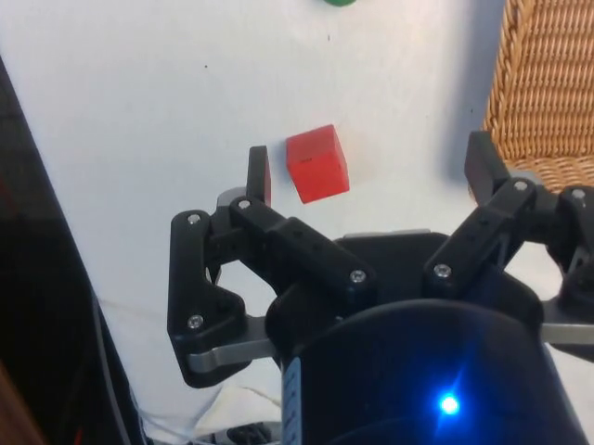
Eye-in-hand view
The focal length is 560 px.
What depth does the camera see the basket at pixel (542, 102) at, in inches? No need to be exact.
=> I'd say 20 inches.
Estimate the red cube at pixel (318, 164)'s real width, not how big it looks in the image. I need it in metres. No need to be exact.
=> Close to 0.06 metres.
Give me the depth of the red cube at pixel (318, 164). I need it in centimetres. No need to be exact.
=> Estimated at 52 centimetres.
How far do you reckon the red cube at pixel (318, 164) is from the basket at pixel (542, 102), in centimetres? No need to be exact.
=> I'd say 21 centimetres.
